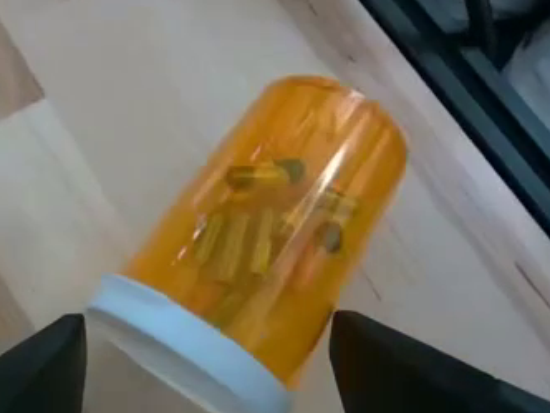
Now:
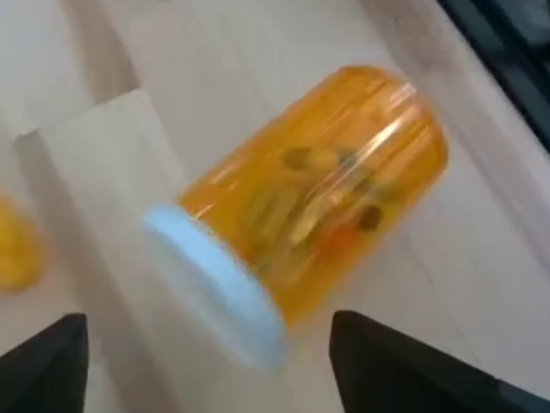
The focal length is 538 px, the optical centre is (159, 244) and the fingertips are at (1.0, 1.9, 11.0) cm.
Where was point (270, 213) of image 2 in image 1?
[223, 245]
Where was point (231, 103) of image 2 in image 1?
[149, 111]
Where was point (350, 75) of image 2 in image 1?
[293, 86]
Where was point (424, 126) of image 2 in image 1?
[383, 132]
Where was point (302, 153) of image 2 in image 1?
[245, 172]
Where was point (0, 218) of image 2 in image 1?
out of view
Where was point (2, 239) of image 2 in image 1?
out of view
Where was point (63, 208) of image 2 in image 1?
out of view
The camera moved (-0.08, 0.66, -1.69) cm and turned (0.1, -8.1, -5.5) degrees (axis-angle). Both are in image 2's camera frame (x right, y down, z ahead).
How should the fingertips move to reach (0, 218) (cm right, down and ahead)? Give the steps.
Match in image 1: out of view, so can't triangulate
Estimated depth: about 12.9 cm
Right of the camera = (x - centre x) * depth / focal length = (0 - 159) * 12.9 / 538 = -3.8 cm
Down from the camera = (y - centre y) * depth / focal length = (218 - 244) * 12.9 / 538 = -0.6 cm
From the fingertips = (right, down, depth) - fingertips = (-3.8, -0.6, 12.9) - (1.0, 1.9, 11.0) = (-4.8, -2.5, 1.9) cm
Would the fingertips close on that exact spot? no
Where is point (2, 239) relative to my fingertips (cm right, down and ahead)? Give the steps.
Match in image 1: out of view, so can't triangulate
Estimated depth: about 13.0 cm
Right of the camera = (x - centre x) * depth / focal length = (2 - 159) * 13.0 / 538 = -3.8 cm
Down from the camera = (y - centre y) * depth / focal length = (239 - 244) * 13.0 / 538 = -0.1 cm
From the fingertips = (right, down, depth) - fingertips = (-3.8, -0.1, 13.0) - (1.0, 1.9, 11.0) = (-4.8, -2.0, 2.0) cm
Would the fingertips close on that exact spot? no
